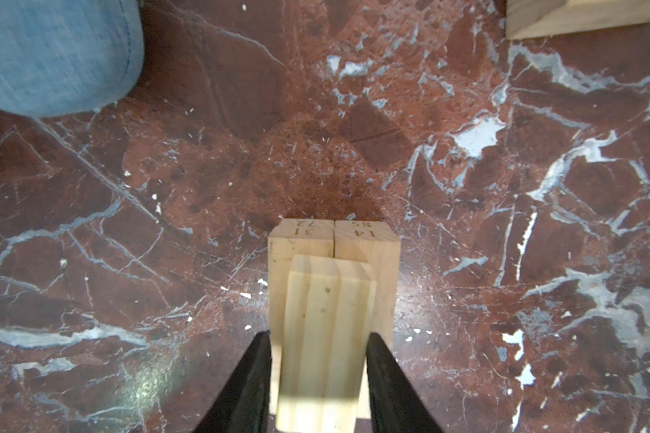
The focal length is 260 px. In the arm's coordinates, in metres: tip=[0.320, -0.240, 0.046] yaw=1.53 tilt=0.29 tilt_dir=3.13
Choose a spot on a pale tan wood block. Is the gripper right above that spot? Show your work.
Pale tan wood block: pixel (331, 288)
Spot straight below the gripper: (319, 351)
Error right in the picture ~ 0.004 m
Error up in the picture ~ 0.027 m
Picture right, in the arm's axes = (cos(yaw), sin(yaw)) = (cos(1.53), sin(1.53)) = (0.041, 0.999)
Picture up, in the arm's axes = (-sin(yaw), cos(yaw)) = (-0.999, 0.041)
Move = error right * picture right + error up * picture up = 0.004 * (0.041, 0.999) + 0.027 * (-0.999, 0.041) = (-0.027, 0.005) m
Target = tip + move = (0.320, -0.240) + (-0.027, 0.005) = (0.293, -0.235) m
Distance to move = sqrt((-0.027)**2 + 0.005**2) = 0.027 m
Lined up (within 0.02 m)? 0.027 >= 0.02, so no
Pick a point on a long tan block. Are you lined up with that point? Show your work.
Long tan block: pixel (298, 236)
Spot straight below the gripper: (319, 351)
Error right in the picture ~ -0.008 m
Error up in the picture ~ 0.038 m
Picture right, in the arm's axes = (cos(yaw), sin(yaw)) = (cos(1.53), sin(1.53)) = (0.041, 0.999)
Picture up, in the arm's axes = (-sin(yaw), cos(yaw)) = (-0.999, 0.041)
Move = error right * picture right + error up * picture up = -0.008 * (0.041, 0.999) + 0.038 * (-0.999, 0.041) = (-0.038, -0.006) m
Target = tip + move = (0.320, -0.240) + (-0.038, -0.006) = (0.282, -0.246) m
Distance to move = sqrt((-0.038)**2 + (-0.006)**2) = 0.038 m
Lined up (within 0.02 m)? 0.038 >= 0.02, so no
